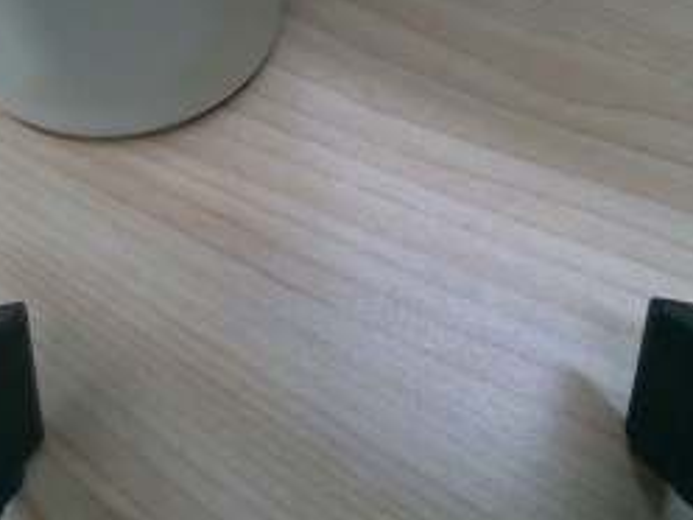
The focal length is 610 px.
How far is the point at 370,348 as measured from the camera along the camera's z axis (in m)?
0.10

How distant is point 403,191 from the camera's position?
0.12 meters

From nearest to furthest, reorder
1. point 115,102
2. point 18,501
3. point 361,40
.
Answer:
point 18,501
point 115,102
point 361,40

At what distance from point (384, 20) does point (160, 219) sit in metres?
0.07

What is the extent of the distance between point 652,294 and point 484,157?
0.04m

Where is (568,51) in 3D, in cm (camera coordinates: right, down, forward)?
(4.8, -4.6, 14.1)

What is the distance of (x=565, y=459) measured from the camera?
98 mm

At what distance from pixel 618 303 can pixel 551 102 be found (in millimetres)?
46

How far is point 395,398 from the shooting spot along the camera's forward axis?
0.325 feet

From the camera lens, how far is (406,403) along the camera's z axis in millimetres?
99

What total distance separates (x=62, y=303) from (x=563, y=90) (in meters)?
0.11

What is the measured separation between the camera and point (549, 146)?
0.13 meters

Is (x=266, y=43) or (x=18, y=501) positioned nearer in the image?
(x=18, y=501)

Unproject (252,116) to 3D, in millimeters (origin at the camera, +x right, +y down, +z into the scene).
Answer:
(-19, -30, 124)

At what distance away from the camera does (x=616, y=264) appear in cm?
11.6

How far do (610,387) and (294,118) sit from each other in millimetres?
76

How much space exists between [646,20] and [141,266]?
126mm

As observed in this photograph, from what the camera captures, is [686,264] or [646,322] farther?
[686,264]

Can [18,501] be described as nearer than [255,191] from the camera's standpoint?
Yes

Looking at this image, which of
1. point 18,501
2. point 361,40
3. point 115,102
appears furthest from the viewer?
point 361,40

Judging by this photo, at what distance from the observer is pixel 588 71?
138 millimetres

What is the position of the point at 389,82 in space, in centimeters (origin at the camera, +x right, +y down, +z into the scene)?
(0.9, -3.8, 13.2)

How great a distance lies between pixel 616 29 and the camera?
0.14 meters
